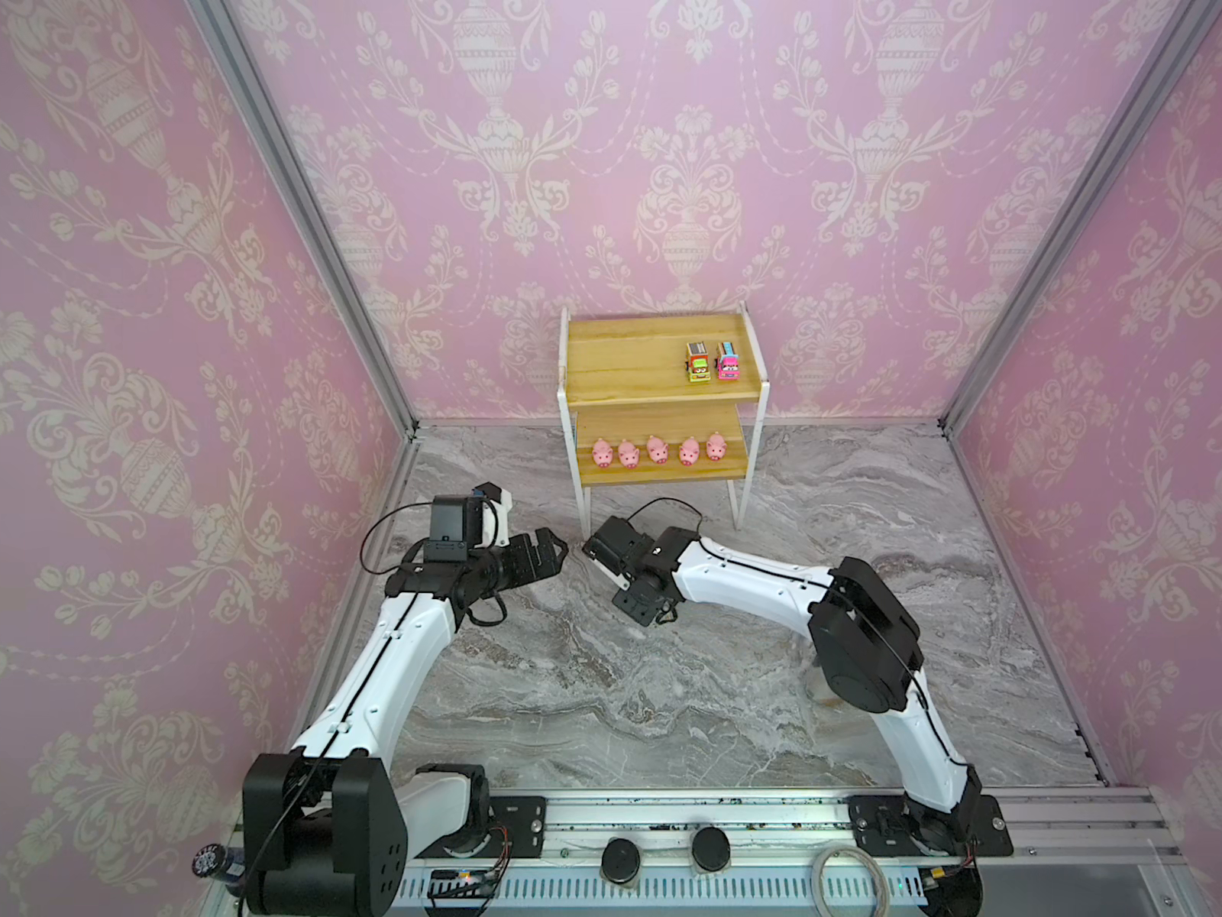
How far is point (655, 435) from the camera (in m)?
0.973
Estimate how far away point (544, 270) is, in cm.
99.9
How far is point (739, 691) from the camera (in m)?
0.875
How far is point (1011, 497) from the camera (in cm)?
109.9
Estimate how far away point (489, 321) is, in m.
1.081
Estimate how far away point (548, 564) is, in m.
0.760
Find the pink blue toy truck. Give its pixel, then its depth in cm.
(727, 364), 81.1 cm
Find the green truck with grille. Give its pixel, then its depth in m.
(697, 362), 0.810 m
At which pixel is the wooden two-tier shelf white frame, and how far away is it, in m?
(656, 396), 0.812 m
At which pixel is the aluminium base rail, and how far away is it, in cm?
(461, 827), 64.0 cm
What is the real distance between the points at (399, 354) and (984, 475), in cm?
122.4
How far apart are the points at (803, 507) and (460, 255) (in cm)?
77.2
